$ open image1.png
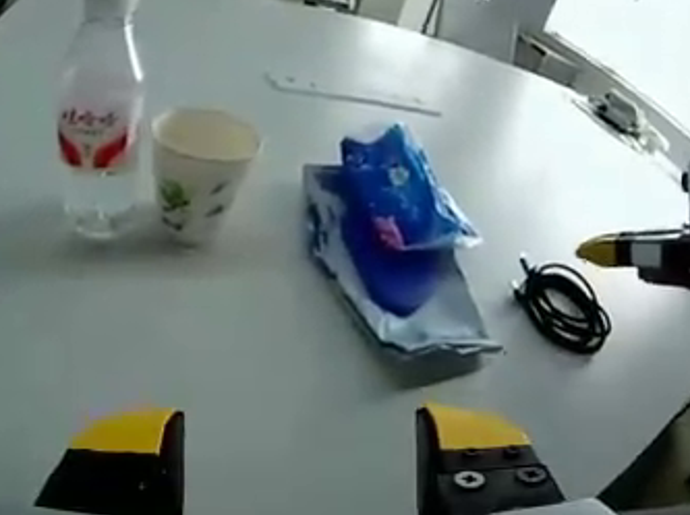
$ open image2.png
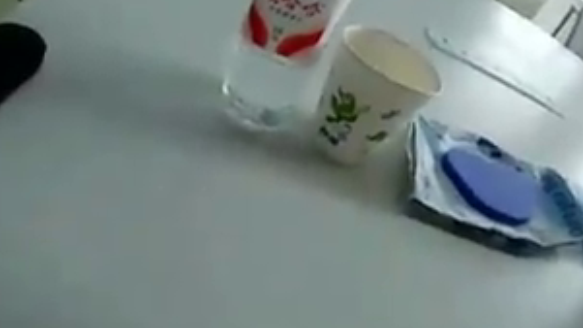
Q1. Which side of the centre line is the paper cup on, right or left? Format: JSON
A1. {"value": "right"}

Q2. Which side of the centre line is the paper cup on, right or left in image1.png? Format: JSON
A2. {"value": "left"}

